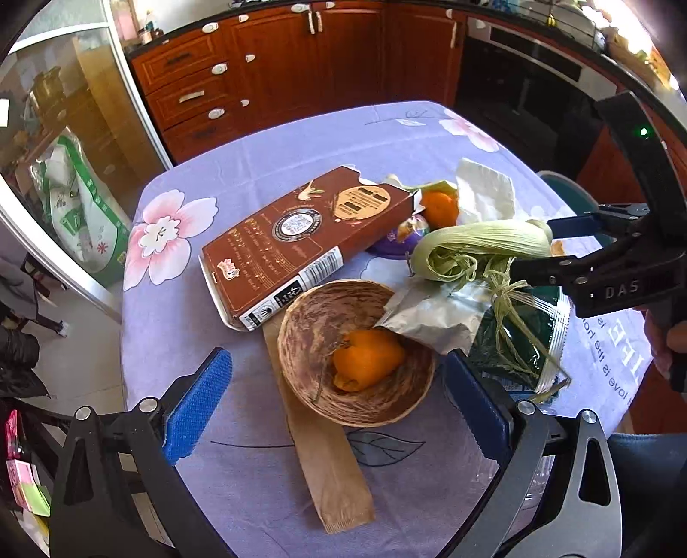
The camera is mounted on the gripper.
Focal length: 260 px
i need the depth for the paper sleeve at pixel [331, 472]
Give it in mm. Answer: 140 millimeters.
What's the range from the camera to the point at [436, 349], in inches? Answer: 5.7 inches.
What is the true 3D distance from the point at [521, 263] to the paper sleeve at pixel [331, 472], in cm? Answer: 18.7 centimeters.
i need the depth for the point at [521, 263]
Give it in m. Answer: 0.143 meters.
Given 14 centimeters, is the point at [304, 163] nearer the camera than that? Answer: Nope.
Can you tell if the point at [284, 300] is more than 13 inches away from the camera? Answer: Nope.
